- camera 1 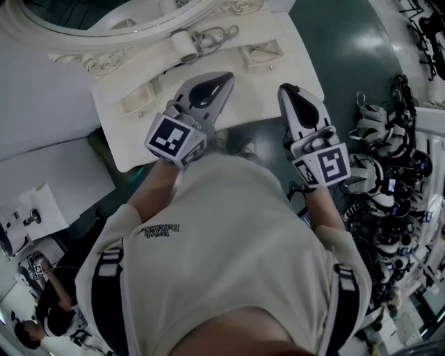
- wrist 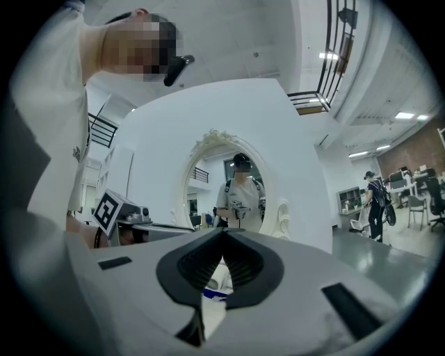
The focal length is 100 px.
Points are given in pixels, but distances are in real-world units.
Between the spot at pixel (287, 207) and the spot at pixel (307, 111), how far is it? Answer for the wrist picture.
282.7 centimeters
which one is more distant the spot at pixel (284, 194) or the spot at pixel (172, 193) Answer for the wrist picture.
the spot at pixel (172, 193)
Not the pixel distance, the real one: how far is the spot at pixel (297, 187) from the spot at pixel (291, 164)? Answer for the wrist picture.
10.5 centimeters
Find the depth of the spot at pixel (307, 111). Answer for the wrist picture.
186.8 centimeters
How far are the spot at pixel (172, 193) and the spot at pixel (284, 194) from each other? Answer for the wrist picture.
62.8 centimeters
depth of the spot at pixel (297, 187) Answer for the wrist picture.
39.2 centimeters
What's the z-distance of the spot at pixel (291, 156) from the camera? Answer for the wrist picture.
42.9 centimeters
